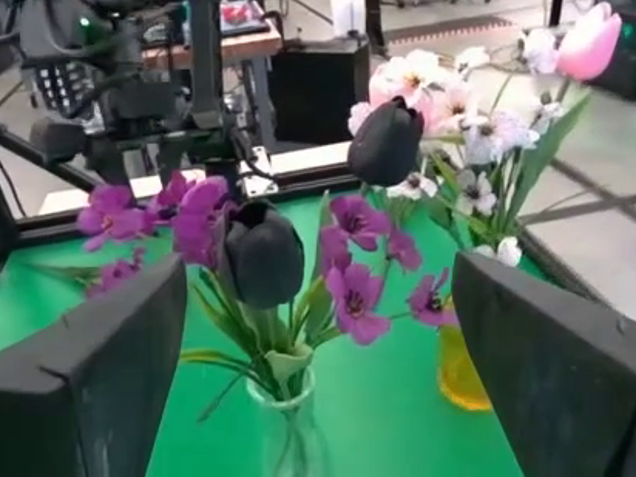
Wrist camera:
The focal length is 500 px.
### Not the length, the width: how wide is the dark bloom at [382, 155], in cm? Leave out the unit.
4.3

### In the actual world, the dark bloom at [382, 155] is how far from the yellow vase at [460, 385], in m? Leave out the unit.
0.302

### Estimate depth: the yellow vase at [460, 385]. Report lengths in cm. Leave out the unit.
45.1

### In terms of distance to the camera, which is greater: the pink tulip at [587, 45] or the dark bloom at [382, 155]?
pink tulip

